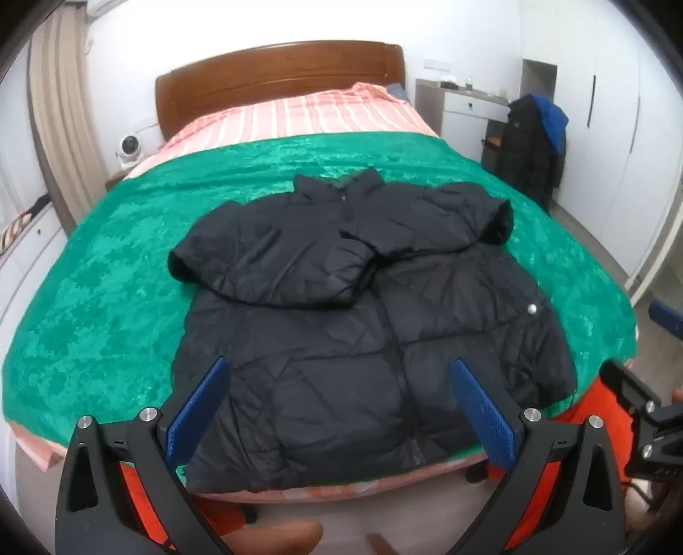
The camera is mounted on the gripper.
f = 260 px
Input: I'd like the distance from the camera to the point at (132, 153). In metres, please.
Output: 1.515m
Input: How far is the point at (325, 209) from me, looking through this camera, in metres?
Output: 0.533m
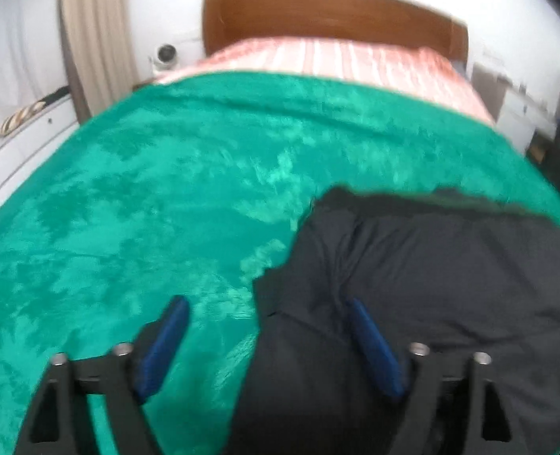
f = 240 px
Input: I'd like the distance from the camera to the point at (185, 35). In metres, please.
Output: 1.422m
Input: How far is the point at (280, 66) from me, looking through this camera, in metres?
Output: 1.034m
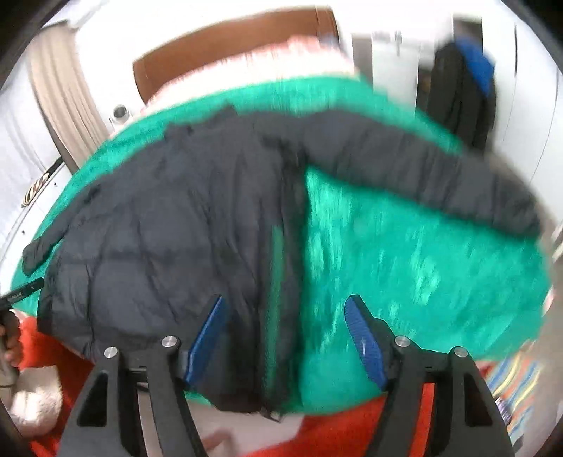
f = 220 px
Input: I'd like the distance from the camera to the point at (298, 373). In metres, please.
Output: 0.143m
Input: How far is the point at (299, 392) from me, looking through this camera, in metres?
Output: 0.136m
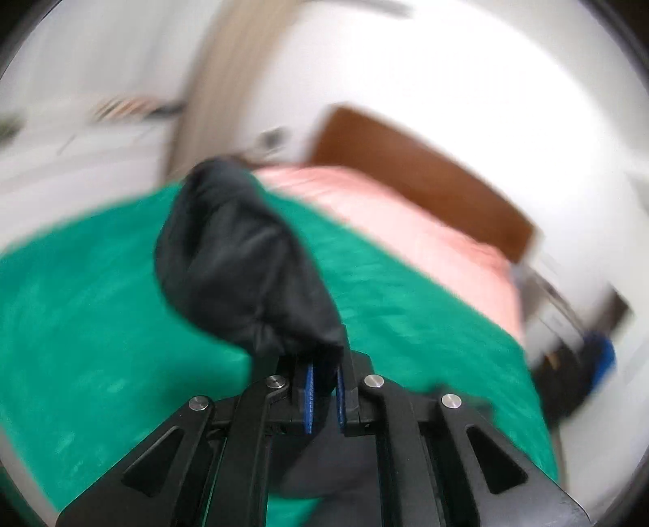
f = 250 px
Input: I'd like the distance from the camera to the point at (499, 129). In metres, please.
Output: 1.363m
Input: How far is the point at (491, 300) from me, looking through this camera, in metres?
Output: 1.288m
